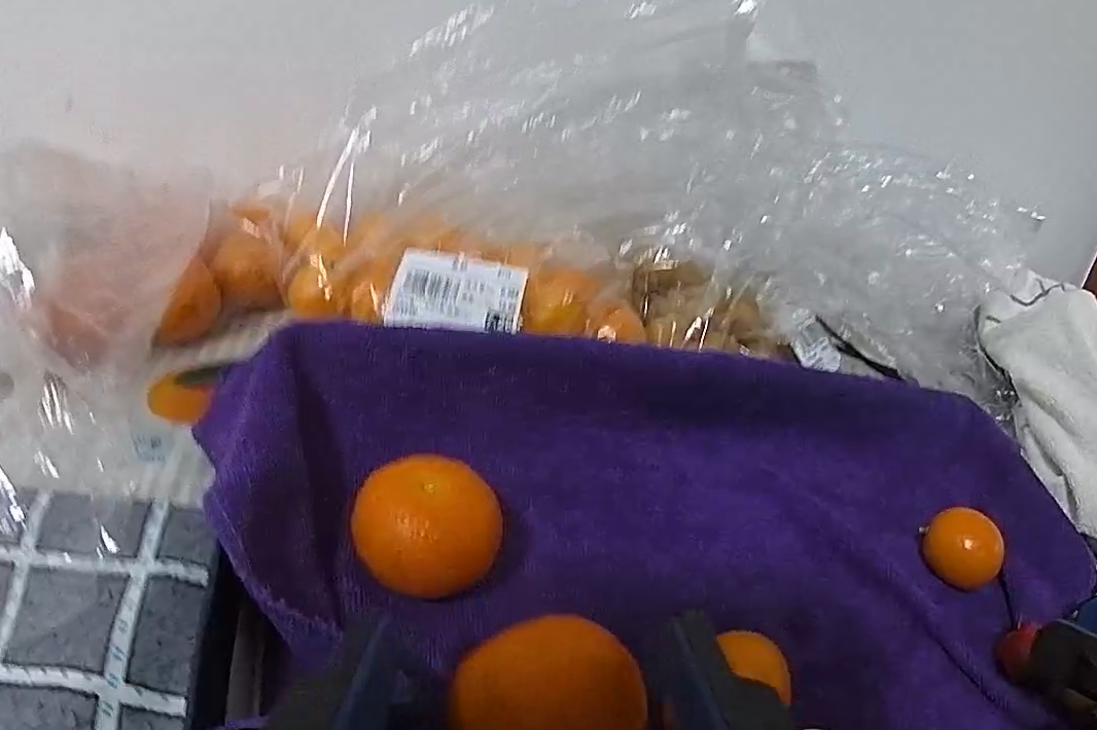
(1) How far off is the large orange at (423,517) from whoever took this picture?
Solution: That's 15.8 cm.
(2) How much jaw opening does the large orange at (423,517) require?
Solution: roughly 4.0 cm
